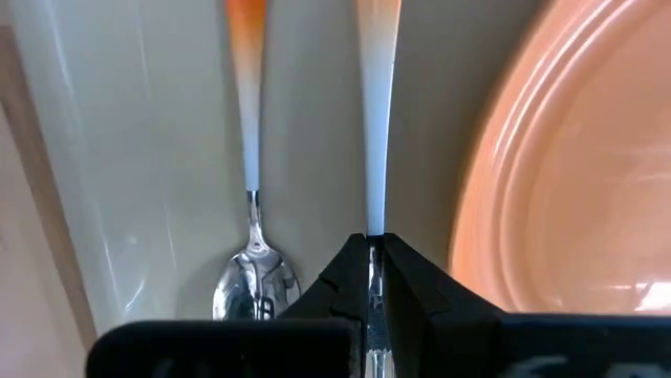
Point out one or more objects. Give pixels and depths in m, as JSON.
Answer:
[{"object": "spoon", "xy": [252, 210], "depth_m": 0.128}, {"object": "plate", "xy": [567, 189], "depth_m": 0.135}, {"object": "fork", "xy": [374, 95], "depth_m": 0.114}]

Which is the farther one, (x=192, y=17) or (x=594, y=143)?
(x=594, y=143)

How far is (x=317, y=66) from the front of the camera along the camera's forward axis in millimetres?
113

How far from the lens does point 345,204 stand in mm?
131

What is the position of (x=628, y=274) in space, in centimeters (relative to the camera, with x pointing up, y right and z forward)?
(-3.8, 12.8, 15.0)

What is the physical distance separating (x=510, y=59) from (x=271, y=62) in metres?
0.081

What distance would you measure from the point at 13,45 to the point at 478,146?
0.158 m

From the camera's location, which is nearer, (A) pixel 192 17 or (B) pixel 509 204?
(A) pixel 192 17

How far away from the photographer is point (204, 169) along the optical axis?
12.2 centimetres

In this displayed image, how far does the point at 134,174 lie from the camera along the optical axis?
121 mm

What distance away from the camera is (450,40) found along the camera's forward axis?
4.44 inches

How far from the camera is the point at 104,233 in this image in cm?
13.0

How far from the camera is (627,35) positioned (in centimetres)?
11.4

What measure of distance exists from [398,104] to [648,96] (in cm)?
9.2

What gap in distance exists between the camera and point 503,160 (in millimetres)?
128

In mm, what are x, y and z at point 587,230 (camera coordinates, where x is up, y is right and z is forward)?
(-17, 103, 142)

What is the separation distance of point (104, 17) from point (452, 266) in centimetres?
15.2
